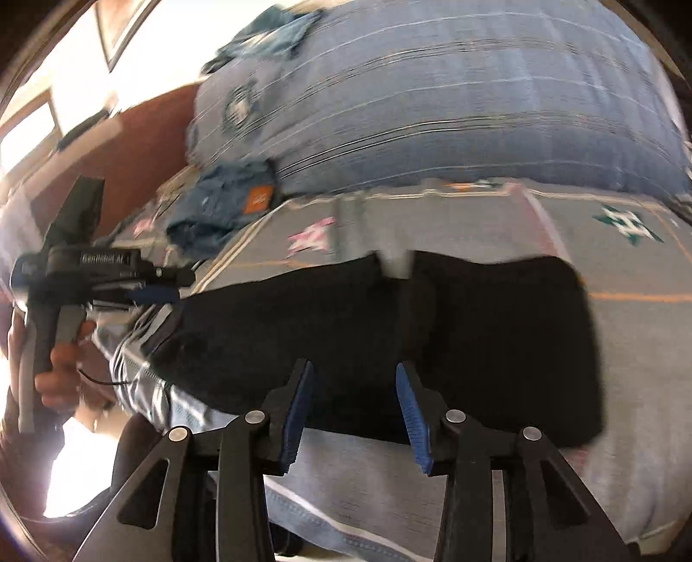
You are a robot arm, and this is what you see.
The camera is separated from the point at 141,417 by 24.4 cm.
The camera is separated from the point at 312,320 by 21.7 cm.
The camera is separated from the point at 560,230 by 21.3 cm.
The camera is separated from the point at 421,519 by 11.3 cm.
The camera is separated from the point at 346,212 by 39.0 cm.
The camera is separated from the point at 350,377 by 17.2 cm.
